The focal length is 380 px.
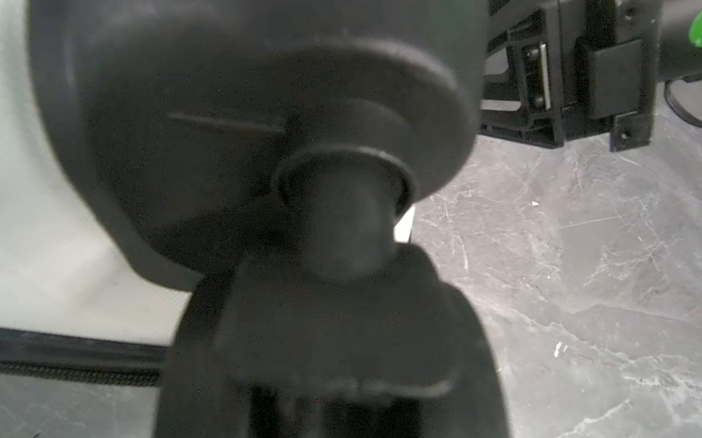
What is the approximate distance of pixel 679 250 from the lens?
36.0 centimetres

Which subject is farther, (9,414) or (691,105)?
(691,105)

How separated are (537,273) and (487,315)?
60 mm

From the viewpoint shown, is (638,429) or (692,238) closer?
(638,429)

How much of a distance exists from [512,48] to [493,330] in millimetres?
194

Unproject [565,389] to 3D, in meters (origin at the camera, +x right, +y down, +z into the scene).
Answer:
(0.157, 0.117, 0.291)

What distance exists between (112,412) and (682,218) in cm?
49.2

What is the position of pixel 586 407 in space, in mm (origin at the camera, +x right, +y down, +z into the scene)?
(171, 129, 290)

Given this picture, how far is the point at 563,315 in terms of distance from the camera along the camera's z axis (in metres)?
0.312

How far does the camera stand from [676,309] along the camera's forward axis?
0.336m

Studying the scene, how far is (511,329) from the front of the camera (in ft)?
0.977

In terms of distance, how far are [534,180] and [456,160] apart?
1.061ft

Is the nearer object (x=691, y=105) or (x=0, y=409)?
(x=0, y=409)

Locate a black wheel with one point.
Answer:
(344,228)

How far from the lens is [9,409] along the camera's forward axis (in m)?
0.211

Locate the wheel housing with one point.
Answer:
[252, 47]

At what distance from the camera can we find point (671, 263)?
352 mm

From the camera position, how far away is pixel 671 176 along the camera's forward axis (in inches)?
15.33

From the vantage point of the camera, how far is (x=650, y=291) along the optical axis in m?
0.337
